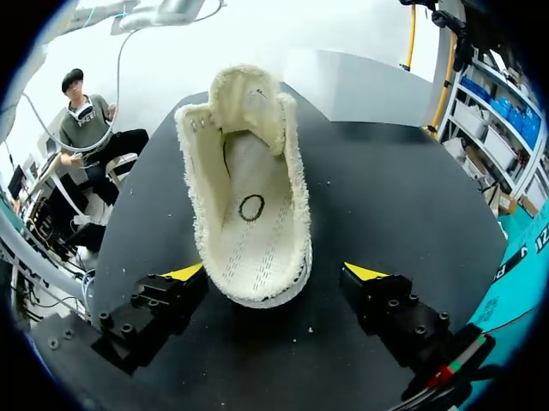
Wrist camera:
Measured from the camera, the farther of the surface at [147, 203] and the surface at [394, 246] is the surface at [147, 203].
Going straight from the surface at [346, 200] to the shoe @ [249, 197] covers 10.3 cm.
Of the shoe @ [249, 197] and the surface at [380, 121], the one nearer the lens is the shoe @ [249, 197].
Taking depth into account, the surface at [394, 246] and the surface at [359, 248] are 4.0 cm apart.
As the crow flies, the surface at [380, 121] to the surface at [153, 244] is 45.3 cm.
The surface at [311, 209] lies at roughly 18.1 cm from the camera.
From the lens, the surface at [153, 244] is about 15.4 cm away.
